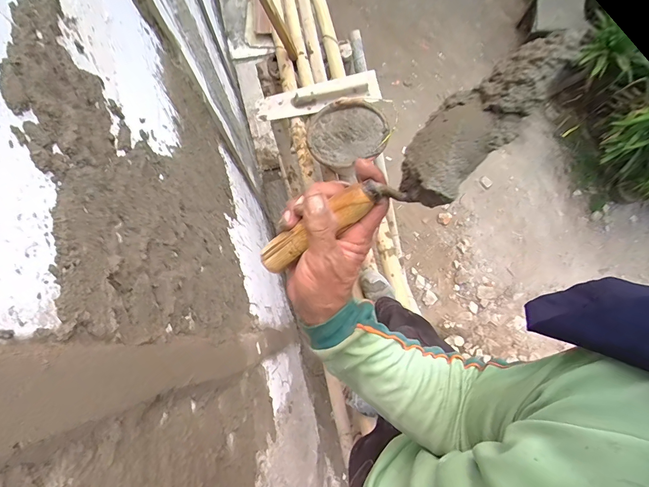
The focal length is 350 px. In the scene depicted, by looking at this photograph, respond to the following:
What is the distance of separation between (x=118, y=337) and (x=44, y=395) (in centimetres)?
15.4

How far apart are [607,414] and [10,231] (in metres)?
0.519

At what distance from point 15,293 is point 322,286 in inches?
11.86

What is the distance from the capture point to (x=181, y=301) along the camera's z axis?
0.726 meters

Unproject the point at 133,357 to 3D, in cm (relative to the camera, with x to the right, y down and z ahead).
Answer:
(-26.7, 15.9, 49.2)

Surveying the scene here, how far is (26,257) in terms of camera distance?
1.199 feet

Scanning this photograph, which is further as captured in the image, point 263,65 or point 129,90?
point 263,65

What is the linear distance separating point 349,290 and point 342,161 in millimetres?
1058

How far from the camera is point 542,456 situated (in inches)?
8.73

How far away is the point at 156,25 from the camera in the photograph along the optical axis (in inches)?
42.17

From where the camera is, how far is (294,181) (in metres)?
2.001

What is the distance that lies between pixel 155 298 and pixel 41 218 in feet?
0.839

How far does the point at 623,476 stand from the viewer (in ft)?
0.608

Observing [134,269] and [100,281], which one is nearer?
[100,281]

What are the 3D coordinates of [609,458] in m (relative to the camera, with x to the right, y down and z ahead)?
(0.155, 0.117, 0.195)

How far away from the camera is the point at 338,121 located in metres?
1.364

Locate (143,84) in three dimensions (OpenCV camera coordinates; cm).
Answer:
(-44.6, -39.2, 86.9)

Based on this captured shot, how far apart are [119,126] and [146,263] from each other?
0.272 metres

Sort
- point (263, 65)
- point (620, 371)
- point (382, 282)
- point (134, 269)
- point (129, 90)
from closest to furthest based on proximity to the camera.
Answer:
point (620, 371)
point (134, 269)
point (129, 90)
point (382, 282)
point (263, 65)

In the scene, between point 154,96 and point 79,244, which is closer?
point 79,244

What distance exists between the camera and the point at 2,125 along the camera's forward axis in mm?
380

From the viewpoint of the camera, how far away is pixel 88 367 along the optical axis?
1.304ft

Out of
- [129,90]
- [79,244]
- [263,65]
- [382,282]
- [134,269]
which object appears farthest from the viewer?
[263,65]
